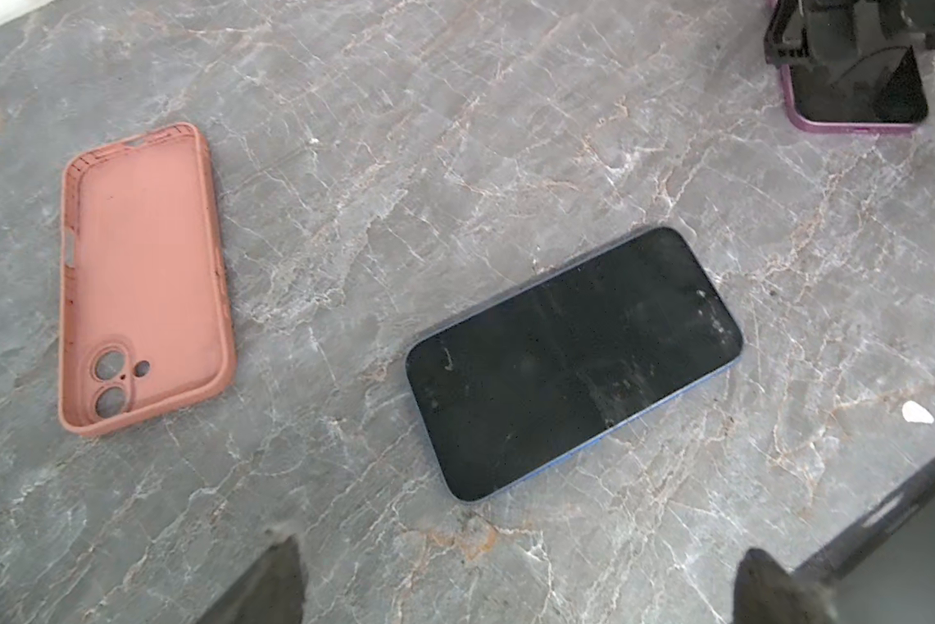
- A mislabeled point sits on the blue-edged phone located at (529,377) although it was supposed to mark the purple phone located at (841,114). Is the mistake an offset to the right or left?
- left
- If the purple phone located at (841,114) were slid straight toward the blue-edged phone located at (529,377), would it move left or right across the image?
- left
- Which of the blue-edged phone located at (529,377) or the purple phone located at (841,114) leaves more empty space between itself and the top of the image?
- the blue-edged phone
